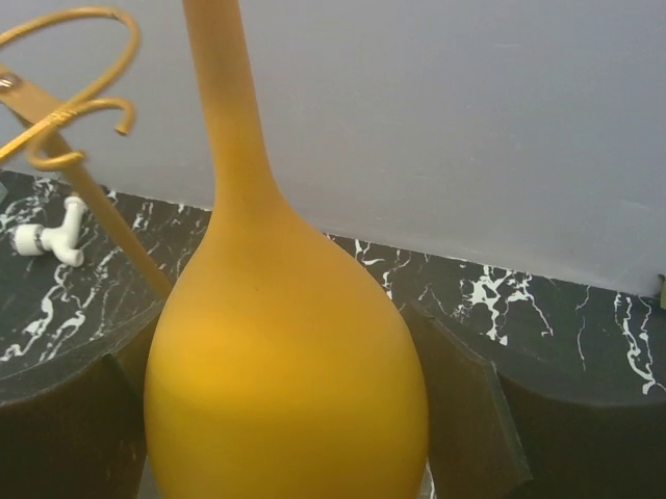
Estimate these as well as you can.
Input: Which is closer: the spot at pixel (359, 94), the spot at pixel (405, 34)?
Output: The spot at pixel (405, 34).
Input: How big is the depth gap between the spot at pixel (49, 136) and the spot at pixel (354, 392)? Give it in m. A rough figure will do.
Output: 0.05 m.
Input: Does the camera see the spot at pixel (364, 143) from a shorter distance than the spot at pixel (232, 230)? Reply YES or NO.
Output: NO.
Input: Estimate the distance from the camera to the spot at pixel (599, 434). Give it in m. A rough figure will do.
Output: 0.05 m.
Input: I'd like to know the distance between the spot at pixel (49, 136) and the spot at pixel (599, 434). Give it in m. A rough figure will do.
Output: 0.16 m.
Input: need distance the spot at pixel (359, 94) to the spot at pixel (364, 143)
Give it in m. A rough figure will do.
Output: 0.05 m.
